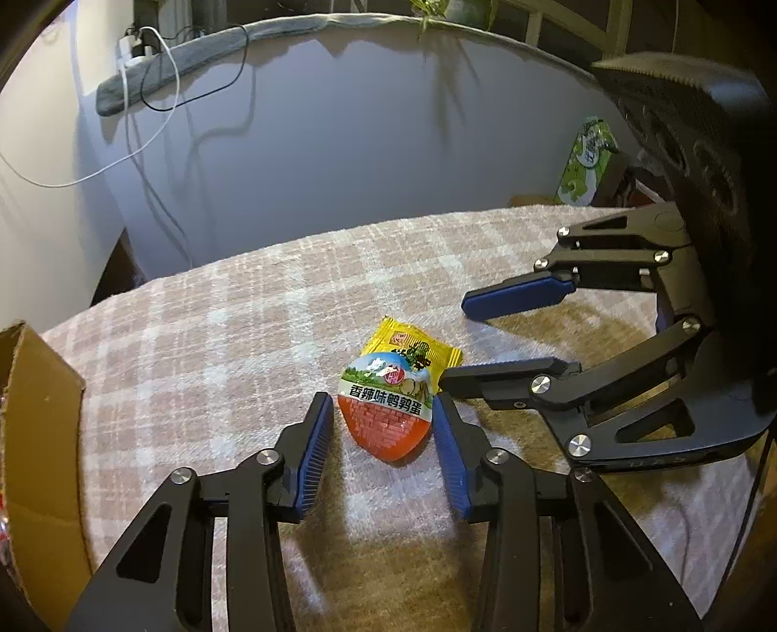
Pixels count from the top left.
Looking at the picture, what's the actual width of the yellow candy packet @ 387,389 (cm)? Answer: Approx. 3.7 centimeters.
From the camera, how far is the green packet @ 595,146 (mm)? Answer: Approx. 506 millimeters.
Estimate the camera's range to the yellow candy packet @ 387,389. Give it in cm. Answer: Approx. 11.0 centimeters.
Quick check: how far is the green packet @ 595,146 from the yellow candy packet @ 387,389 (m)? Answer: Approx. 0.811 meters.
